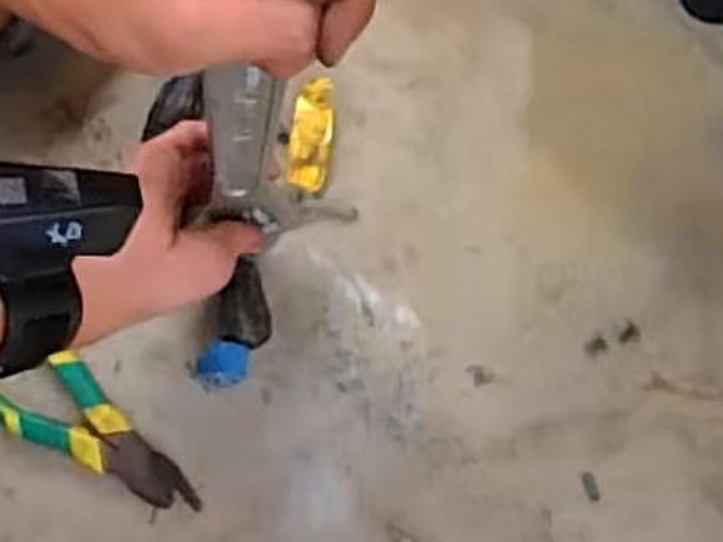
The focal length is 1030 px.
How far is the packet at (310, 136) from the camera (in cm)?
65.8
